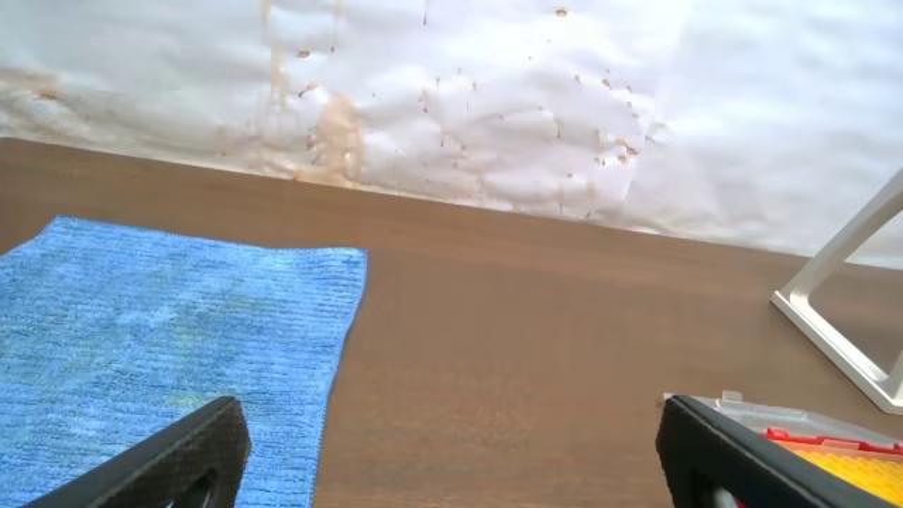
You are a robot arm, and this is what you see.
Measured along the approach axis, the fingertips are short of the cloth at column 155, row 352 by 17.0 centimeters.
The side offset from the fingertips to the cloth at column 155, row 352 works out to 21.1 centimeters left.
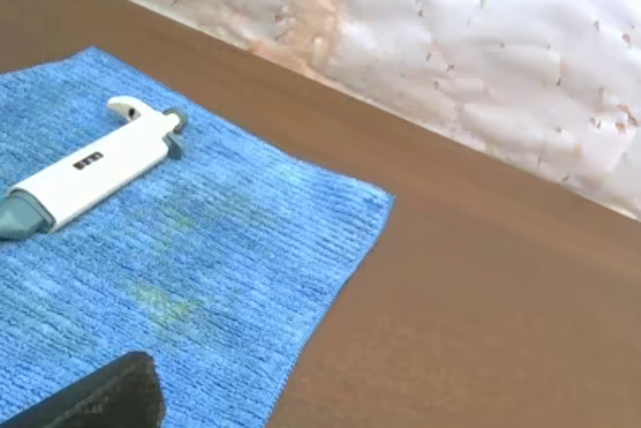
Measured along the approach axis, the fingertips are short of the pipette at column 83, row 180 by 19.6 centimeters.
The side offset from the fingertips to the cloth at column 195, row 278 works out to 12.7 centimeters left.
